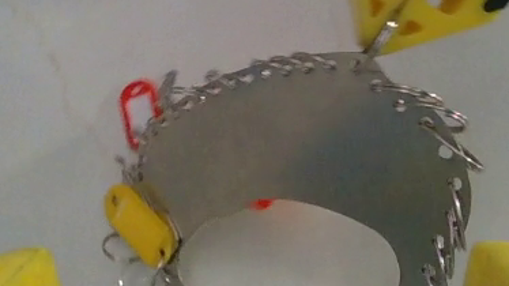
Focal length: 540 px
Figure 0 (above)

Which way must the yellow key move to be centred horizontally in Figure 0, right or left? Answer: right
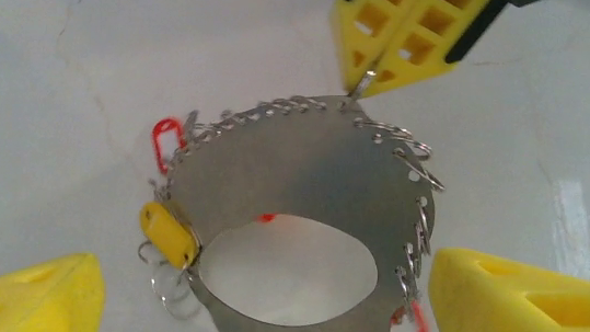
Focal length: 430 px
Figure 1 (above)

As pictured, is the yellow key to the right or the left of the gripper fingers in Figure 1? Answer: left
